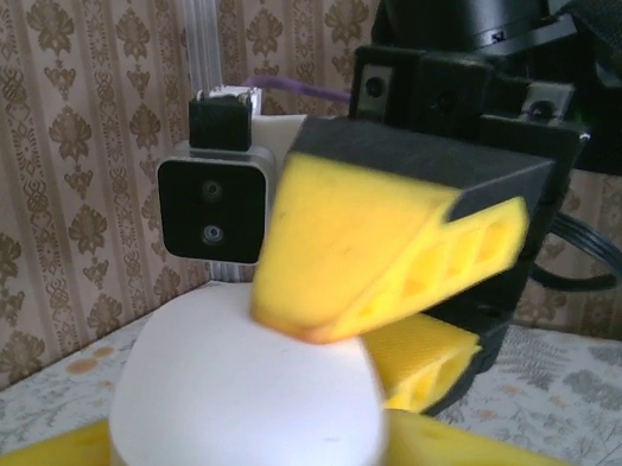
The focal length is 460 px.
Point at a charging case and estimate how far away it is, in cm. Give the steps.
Location: (247, 427)
Edges: (109, 417), (382, 417)
Apparent span = 382 - 109 = 273 px
Actual span ≈ 4.0 cm
Distance from the camera = focal length * actual span / apparent span = 460 * 4.0 / 273 = 6.7 cm
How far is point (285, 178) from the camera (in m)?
0.092
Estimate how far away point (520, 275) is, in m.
0.127
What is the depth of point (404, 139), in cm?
10.8
